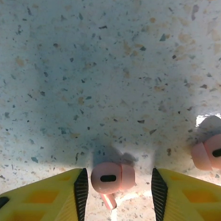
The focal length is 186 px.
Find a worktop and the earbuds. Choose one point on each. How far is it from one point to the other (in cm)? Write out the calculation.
Worktop: pixel (106, 64), depth ≈ 7.8 cm
Earbuds: pixel (108, 177), depth ≈ 8.7 cm
Difference across the image ≈ 5.1 cm
Depth difference = 8.7 - 7.8 = 0.9 cm
Straight-line distance = √(difference across the image² + depth difference²) = √(5.1² + 0.9²) = 5.2 cm
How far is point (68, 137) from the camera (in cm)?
9.5
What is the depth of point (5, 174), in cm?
11.0
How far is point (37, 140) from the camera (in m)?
0.098
